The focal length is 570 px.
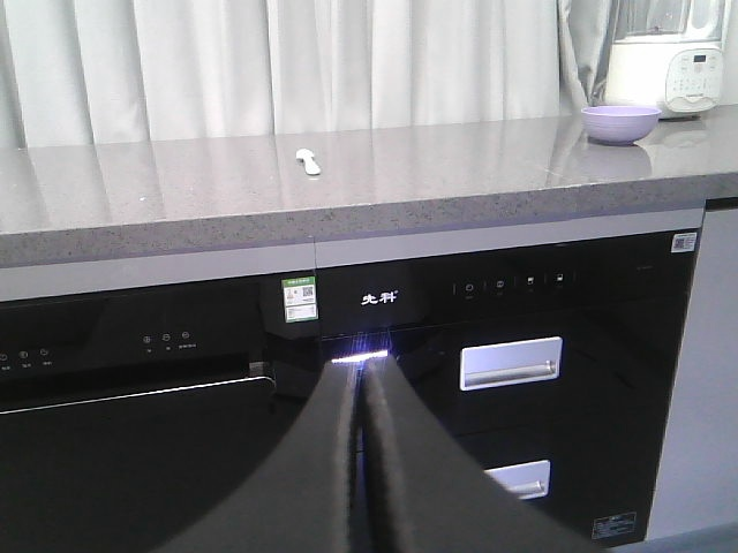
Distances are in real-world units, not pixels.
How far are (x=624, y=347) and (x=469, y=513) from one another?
0.959 m

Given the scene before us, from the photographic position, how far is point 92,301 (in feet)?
2.415

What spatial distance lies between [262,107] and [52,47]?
1.431 feet

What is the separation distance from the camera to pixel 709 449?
1.042 meters

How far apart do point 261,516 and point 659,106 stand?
140.3 centimetres

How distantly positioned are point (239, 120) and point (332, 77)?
23.2 centimetres

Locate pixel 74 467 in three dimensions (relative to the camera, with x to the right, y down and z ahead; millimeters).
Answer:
(-391, 296, 803)

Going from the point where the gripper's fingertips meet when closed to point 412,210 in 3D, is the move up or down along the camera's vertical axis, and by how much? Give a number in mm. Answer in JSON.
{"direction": "up", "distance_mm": 87}

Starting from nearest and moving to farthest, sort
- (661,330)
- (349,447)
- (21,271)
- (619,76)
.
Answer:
(349,447) < (21,271) < (661,330) < (619,76)

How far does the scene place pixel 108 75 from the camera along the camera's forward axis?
4.008ft

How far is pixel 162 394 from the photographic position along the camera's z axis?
2.528 feet

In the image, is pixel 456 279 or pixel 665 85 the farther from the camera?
pixel 665 85

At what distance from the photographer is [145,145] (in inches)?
48.30

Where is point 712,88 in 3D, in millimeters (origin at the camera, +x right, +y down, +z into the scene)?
(765, -357, 1252)

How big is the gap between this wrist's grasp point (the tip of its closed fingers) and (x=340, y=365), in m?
0.013

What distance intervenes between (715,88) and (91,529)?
1.446m

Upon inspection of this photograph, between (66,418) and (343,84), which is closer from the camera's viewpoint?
(66,418)

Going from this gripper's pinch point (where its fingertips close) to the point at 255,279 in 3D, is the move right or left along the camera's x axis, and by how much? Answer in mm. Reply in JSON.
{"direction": "left", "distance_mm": 136}

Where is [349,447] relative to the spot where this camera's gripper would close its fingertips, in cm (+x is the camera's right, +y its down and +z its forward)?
(-0.1, -0.1, -3.4)

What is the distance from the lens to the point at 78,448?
79.4 centimetres

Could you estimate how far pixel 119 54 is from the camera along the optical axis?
1214 millimetres

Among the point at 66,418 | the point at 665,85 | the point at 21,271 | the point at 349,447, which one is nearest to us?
the point at 349,447

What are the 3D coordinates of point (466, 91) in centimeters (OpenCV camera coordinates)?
(26.0, -38.4, 137.3)

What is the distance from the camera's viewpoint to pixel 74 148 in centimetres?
122.4

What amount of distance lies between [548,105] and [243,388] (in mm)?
1037

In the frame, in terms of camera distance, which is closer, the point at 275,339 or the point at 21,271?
the point at 21,271

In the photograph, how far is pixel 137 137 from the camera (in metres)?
1.276
